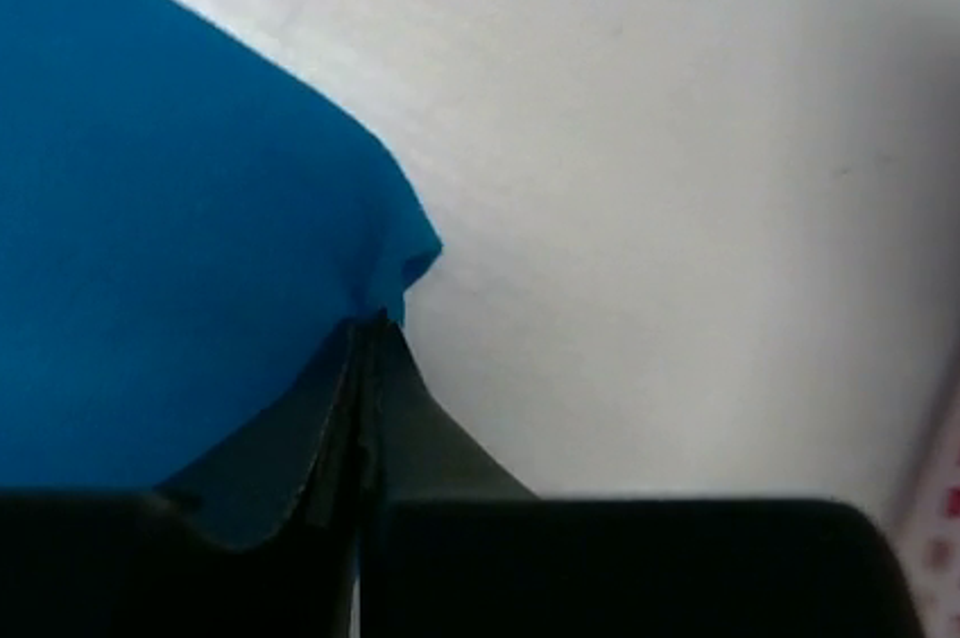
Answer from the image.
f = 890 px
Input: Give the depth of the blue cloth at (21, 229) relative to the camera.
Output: The depth is 6 inches.
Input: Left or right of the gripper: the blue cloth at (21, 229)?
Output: From what I can see, left.
